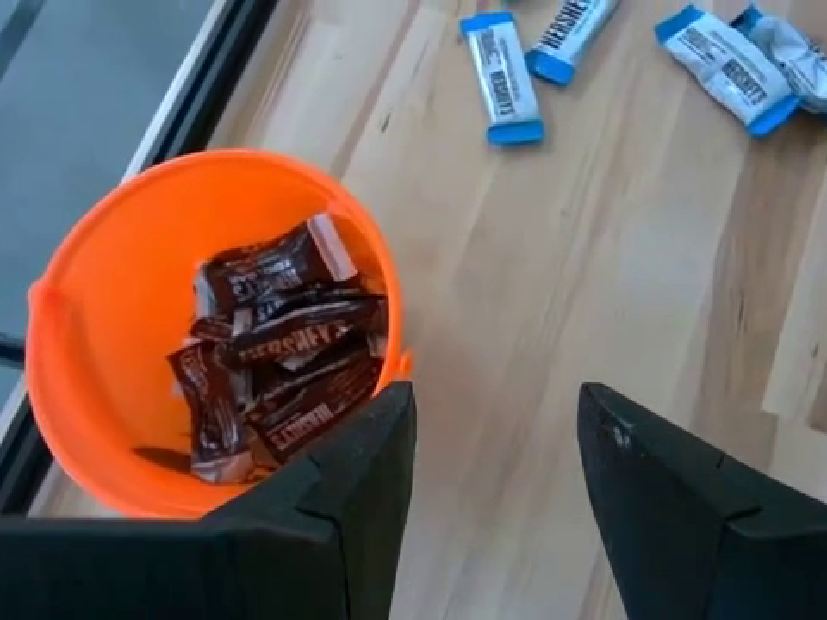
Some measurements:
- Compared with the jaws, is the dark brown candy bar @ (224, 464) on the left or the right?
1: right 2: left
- 2
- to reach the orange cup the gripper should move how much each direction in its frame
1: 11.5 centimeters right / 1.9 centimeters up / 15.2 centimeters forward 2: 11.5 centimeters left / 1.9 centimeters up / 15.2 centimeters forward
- 2
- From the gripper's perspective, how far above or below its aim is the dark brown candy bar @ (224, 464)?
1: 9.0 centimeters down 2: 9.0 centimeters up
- 1
